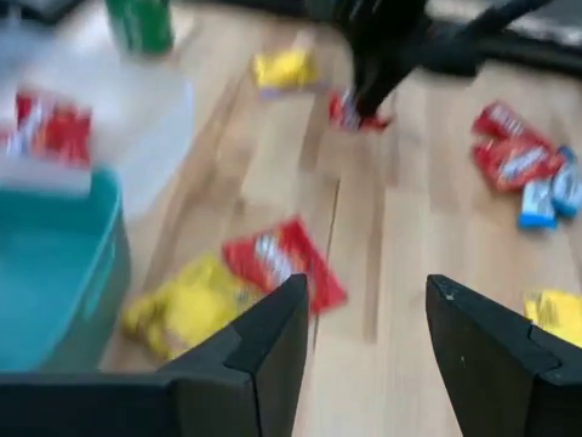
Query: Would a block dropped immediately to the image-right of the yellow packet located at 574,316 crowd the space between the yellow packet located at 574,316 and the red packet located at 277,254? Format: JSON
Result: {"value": "no"}
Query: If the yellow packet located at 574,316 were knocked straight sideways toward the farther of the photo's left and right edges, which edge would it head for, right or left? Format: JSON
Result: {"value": "left"}
